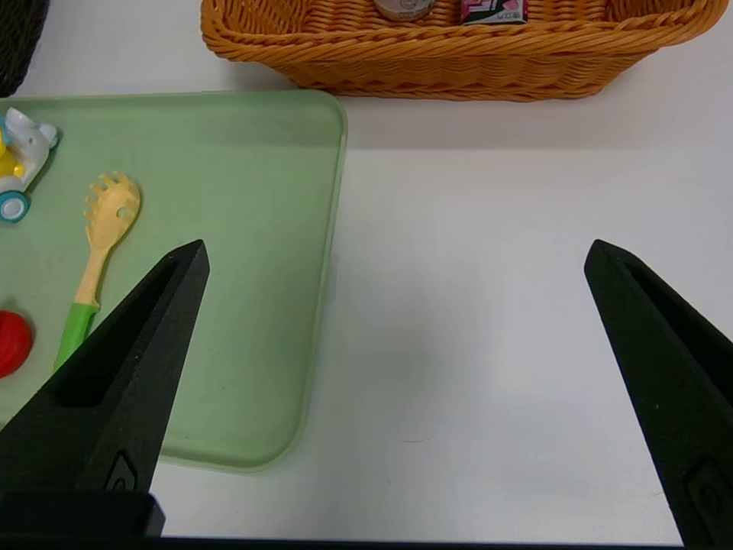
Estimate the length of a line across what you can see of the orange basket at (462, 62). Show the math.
Physical size ≈ 25.6 cm
Edges: (210, 51), (657, 51)
Size in pixels = 657 - 210 = 447 px
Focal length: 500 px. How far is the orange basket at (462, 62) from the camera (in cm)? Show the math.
Distance = focal length · physical size / size in pixels = 500 · 25.6 / 447 = 28.6 cm
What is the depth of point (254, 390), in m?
0.311
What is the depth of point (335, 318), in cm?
32.2
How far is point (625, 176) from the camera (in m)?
0.328
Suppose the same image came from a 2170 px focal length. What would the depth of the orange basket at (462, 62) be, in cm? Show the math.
Distance = focal length · physical size / size in pixels = 2170 · 25.6 / 447 = 124.3 cm
